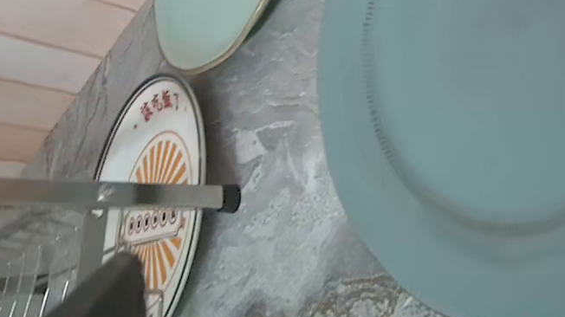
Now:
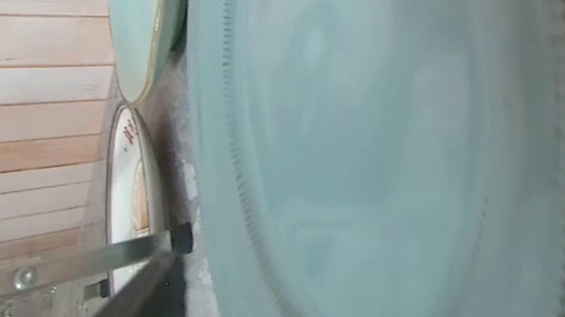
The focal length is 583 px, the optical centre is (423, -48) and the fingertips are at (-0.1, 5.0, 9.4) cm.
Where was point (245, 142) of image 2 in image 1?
[383, 86]
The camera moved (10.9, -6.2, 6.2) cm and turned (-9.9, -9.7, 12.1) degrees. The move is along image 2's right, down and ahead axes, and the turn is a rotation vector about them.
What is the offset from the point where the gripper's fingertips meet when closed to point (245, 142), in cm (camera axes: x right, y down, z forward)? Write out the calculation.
In image 1: (383, 86)
Lens distortion: small
Without the rotation = (383, 86) rotated by (9.9, 9.7, -12.1) degrees = (499, -21)
Parallax in x = 499 - 245 = 254 px
Pixels from centre = 499 - 423 = 76 px
Depth = (focal length * move right - pixels from centre * move ahead) / parallax = (583 * 10.9 - 76 * 6.2) / 254 = (6354.7 - 471.2) / 254 = 5883.5 / 254 = 23.2 cm
Right of the camera ~ -7.0 cm
Down from the camera ~ 7.1 cm
Offset = (right, down, depth) - fingertips = (-7.0, 7.1, 23.2) - (-0.1, 5.0, 9.4) = (-6.9, 2.1, 13.8) cm
Between the fingers? no
